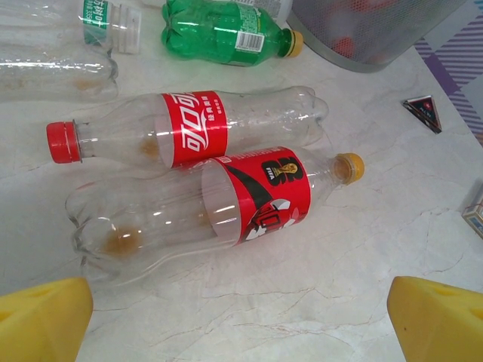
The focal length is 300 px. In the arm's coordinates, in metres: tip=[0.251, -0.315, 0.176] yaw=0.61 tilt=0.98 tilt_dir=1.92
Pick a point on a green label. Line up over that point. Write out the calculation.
Green label: pixel (90, 16)
Where the gripper would land: (163, 317)
Error right in the image ≈ -0.096 m
Error up in the image ≈ 0.232 m
Image right, in the arm's axes = (cos(yaw), sin(yaw)) = (cos(0.61), sin(0.61)) = (0.820, 0.573)
Image up, in the arm's axes = (-sin(yaw), cos(yaw)) = (-0.573, 0.820)
Move = error right * image right + error up * image up = -0.096 * (0.820, 0.573) + 0.232 * (-0.573, 0.820) = (-0.212, 0.135) m
Goal = tip + move = (0.251, -0.315) + (-0.212, 0.135) = (0.039, -0.180) m
Length of the move = sqrt((-0.212)^2 + 0.135^2) = 0.251 m
Lined up before moving (within 0.02 m)? 0.251 >= 0.02, so no
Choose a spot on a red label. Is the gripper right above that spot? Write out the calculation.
Red label: pixel (259, 179)
Where the gripper would land: (163, 317)
Error right in the image ≈ 0.047 m
Error up in the image ≈ 0.088 m
Image right, in the arm's axes = (cos(yaw), sin(yaw)) = (cos(0.61), sin(0.61)) = (0.820, 0.573)
Image up, in the arm's axes = (-sin(yaw), cos(yaw)) = (-0.573, 0.820)
Move = error right * image right + error up * image up = 0.047 * (0.820, 0.573) + 0.088 * (-0.573, 0.820) = (-0.012, 0.099) m
Goal = tip + move = (0.251, -0.315) + (-0.012, 0.099) = (0.239, -0.216) m
Length of the move = sqrt((-0.012)^2 + 0.099^2) = 0.100 m
Lined up (within 0.02 m)? 0.100 >= 0.02, so no
